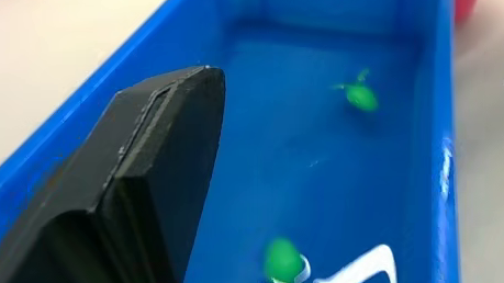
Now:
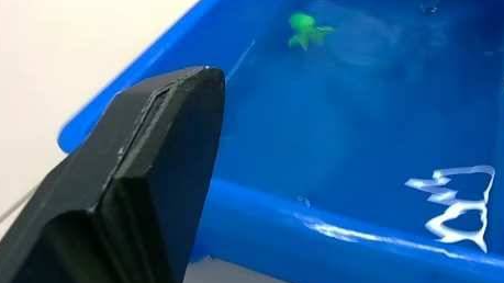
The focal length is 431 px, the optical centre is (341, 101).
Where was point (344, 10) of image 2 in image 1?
[265, 54]
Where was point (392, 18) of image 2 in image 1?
[313, 59]
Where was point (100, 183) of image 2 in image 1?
on the gripper
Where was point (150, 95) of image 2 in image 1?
on the gripper
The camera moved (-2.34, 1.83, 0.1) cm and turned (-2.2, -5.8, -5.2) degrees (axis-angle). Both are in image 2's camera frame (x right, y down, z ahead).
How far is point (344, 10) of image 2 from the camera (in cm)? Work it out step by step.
Same point in image 1: (265, 54)
Lens distortion: small
Without the rotation = (265, 54) rotated by (2.2, 5.8, 5.2) degrees = (314, 33)
Disparity in x = 314 − 344 = -30 px
Pixels from centre = 314 − 341 = -27 px
Depth = (focal length × move right − pixels from centre × move ahead) / disparity = (431 × (-2.34) − (-27) × 0.1) / (-30) = (-1008.54 − (-2.7)) / (-30) = -1005.84 / (-30) = 33.5 cm
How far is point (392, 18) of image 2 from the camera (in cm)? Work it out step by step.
Same point in image 1: (313, 59)
Lens distortion: small
Without the rotation = (313, 59) rotated by (2.2, 5.8, 5.2) degrees = (361, 42)
Disparity in x = 361 − 392 = -31 px
Pixels from centre = 361 − 341 = 20 px
Depth = (focal length × move right − pixels from centre × move ahead) / disparity = (431 × (-2.34) − 20 × 0.1) / (-31) = (-1008.54 − 2) / (-31) = -1010.54 / (-31) = 32.6 cm
